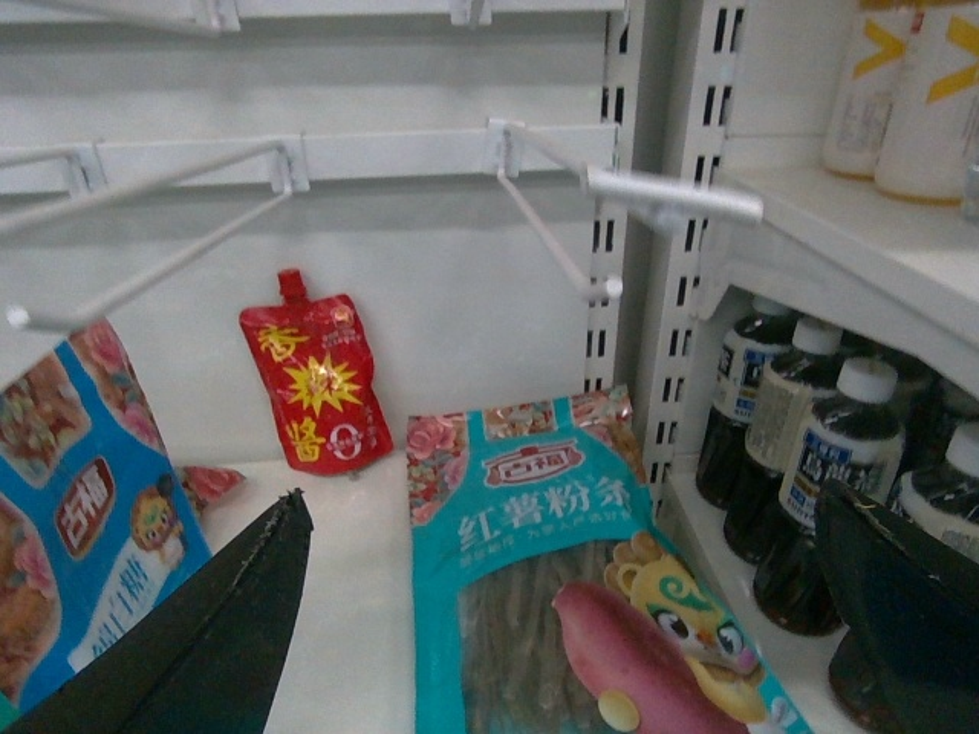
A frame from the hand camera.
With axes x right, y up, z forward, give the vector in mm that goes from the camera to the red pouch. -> [-157, 30, 489]
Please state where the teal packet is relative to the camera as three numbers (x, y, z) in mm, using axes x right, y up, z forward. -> [34, -131, 337]
